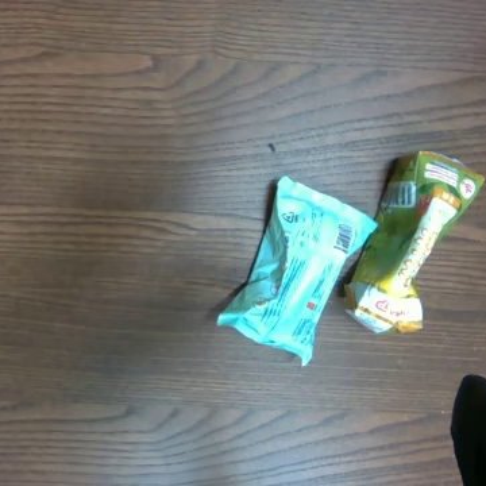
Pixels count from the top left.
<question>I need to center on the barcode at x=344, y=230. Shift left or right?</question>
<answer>right</answer>
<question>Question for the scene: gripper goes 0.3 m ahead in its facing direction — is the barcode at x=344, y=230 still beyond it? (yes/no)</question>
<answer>No</answer>
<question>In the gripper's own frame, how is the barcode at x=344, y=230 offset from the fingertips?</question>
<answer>0.097 m to the right, 0.063 m down, 0.231 m forward</answer>
